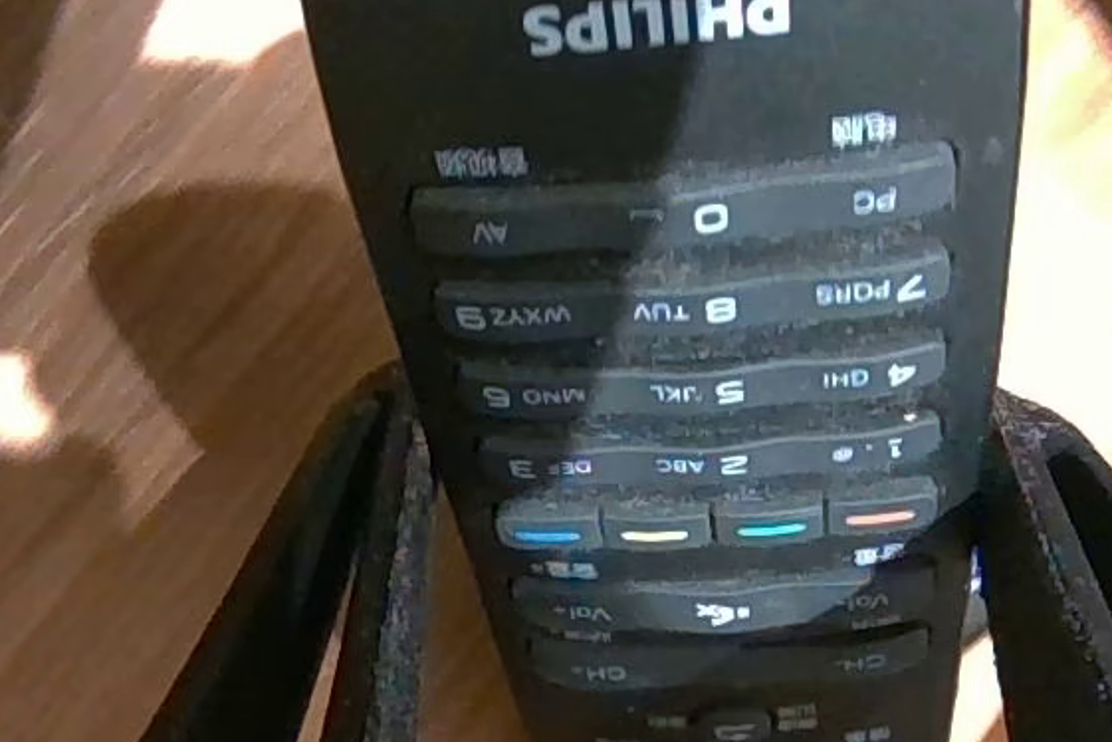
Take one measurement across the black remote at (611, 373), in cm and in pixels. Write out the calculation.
Real size ≈ 4.2 cm
Edge pixels: (403, 373), (996, 373)
Apparent size = 996 − 403 = 593 px
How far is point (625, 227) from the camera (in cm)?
8.3
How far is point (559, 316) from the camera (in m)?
0.088
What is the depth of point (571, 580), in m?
0.105
